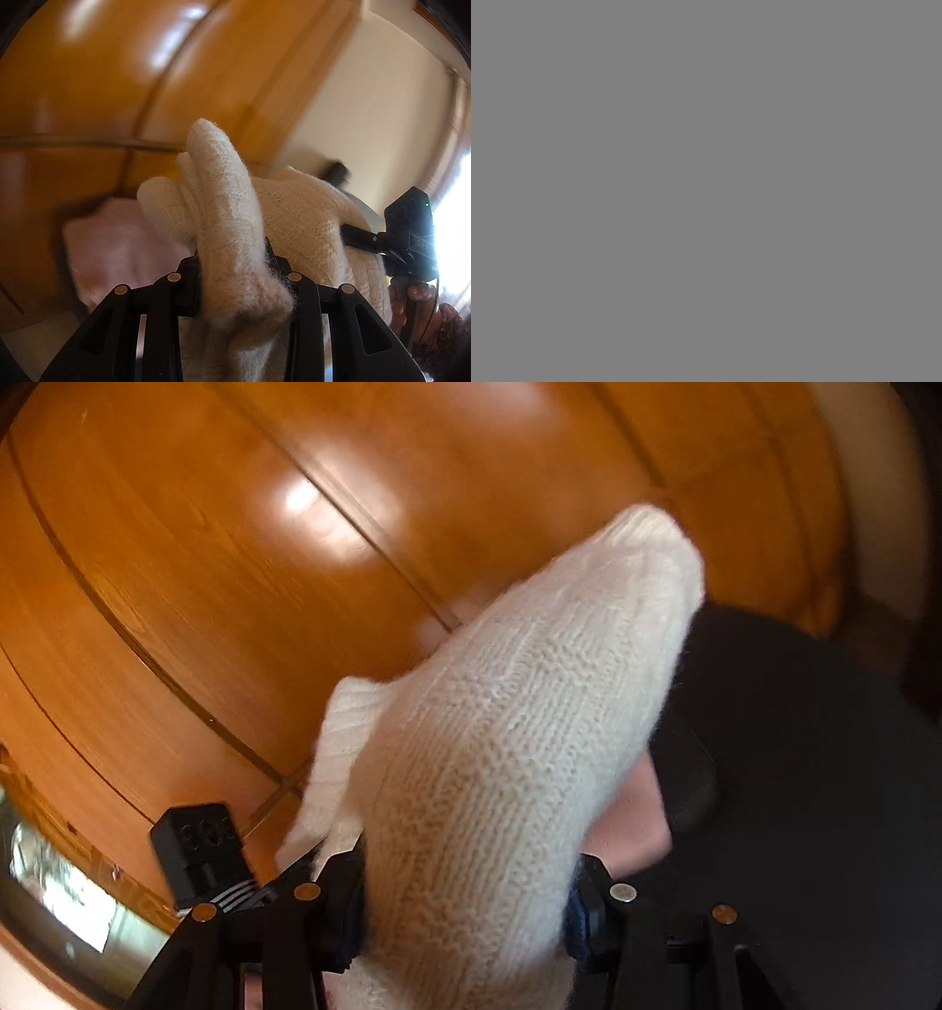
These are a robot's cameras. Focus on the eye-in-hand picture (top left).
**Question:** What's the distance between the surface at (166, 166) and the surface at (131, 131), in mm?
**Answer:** approx. 173 mm

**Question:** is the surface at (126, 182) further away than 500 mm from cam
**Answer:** nope

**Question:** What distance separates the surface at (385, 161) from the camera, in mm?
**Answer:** approx. 945 mm

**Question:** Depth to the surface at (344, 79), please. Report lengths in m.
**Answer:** approx. 0.97 m

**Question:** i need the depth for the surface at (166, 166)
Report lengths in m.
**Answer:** approx. 0.48 m

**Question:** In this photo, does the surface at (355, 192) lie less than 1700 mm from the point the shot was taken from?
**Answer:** yep

